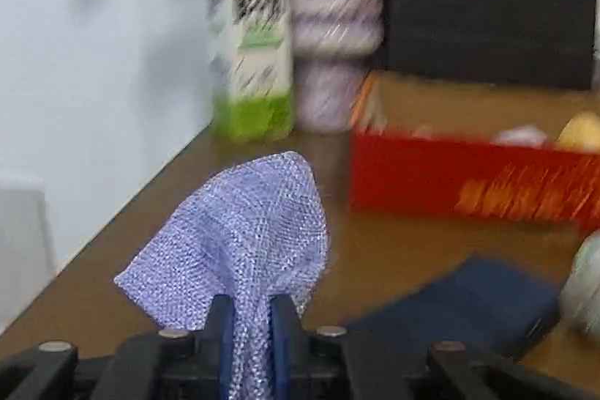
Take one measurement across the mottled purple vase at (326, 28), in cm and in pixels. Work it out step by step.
Real span ≈ 10.4 cm
Endpoints: (293, 31), (382, 25)
Apparent span = √((382 - 293)² + (31 - 25)²) = 89 px
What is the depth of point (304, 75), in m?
0.643
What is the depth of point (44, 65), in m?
0.836
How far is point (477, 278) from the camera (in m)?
0.281
